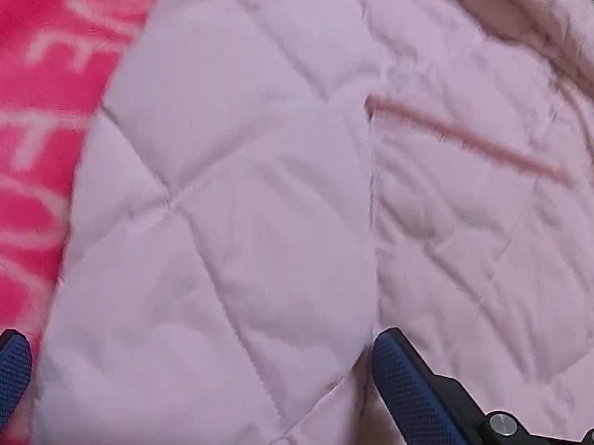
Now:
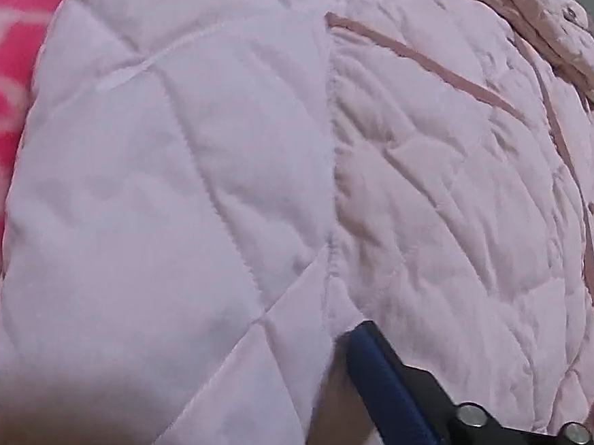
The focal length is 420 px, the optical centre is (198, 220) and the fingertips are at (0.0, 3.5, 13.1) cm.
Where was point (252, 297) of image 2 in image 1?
[271, 422]
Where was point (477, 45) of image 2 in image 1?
[519, 101]
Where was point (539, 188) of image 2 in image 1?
[580, 257]
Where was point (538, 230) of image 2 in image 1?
[577, 304]
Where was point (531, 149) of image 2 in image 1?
[573, 214]
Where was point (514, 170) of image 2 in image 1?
[554, 246]
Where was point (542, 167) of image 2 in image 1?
[584, 230]
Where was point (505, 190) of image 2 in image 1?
[545, 270]
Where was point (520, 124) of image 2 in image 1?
[562, 189]
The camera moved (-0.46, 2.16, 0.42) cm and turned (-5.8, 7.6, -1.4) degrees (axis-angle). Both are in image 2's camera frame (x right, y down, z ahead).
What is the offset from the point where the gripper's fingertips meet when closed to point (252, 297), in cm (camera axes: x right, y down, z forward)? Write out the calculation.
In image 1: (271, 422)
Lens distortion: too large to triangulate
Depth by eye ≈ 9.4 cm
Right of the camera = (x - centre x) * depth / focal length = (252 - 198) * 9.4 / 420 = 1.2 cm
Down from the camera = (y - centre y) * depth / focal length = (297 - 220) * 9.4 / 420 = 1.7 cm
From the fingertips = (right, down, depth) - fingertips = (1.2, 1.7, 9.4) - (0.0, 3.5, 13.1) = (1.2, -1.8, -3.7) cm
Would the fingertips close on that exact spot? no
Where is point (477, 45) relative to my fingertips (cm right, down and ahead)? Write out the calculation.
In image 1: (519, 101)
Lens distortion: too large to triangulate
Depth by eye ≈ 20.0 cm
Right of the camera ≈ 17.3 cm
Down from the camera ≈ -10.8 cm
From the fingertips = (right, down, depth) - fingertips = (17.3, -10.8, 20.0) - (0.0, 3.5, 13.1) = (17.3, -14.3, 6.9) cm
Would the fingertips close on that exact spot? no
